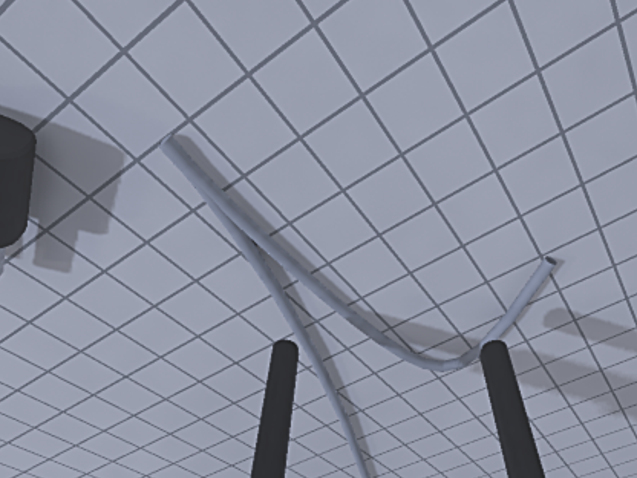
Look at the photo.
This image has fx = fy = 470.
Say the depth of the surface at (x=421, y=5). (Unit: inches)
3.9 in
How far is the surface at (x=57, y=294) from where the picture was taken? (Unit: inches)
6.0 in
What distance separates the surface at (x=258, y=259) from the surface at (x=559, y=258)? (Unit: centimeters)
9.3 cm
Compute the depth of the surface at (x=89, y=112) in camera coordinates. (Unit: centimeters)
11.6 cm
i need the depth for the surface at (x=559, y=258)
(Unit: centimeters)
14.0 cm
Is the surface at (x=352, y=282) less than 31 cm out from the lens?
Yes
